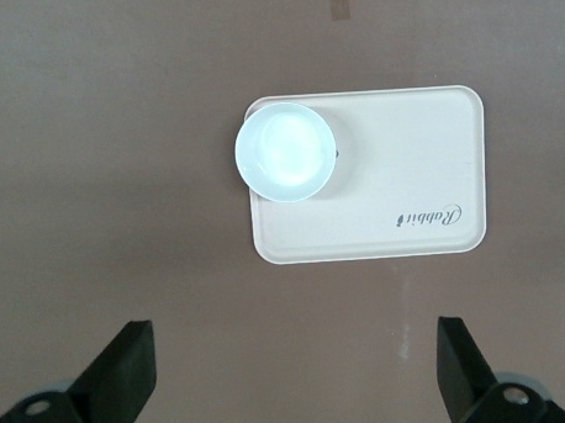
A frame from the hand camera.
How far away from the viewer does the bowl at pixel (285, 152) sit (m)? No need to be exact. 0.60 m, roughly.
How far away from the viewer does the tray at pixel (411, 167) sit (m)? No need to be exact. 0.63 m, roughly.
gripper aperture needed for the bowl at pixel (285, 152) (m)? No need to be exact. Around 0.12 m across.
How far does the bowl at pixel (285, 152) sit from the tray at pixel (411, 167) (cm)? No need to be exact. 16 cm
